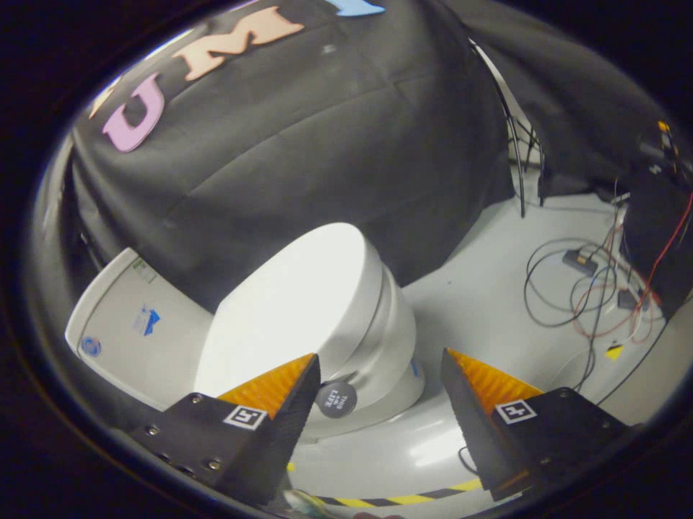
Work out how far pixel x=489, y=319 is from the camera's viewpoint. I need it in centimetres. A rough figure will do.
49
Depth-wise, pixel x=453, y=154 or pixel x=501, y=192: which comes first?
pixel x=453, y=154
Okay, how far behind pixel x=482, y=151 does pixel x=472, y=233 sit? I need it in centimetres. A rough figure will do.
21
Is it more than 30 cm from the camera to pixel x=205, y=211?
Yes
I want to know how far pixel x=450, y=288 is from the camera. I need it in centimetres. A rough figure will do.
66
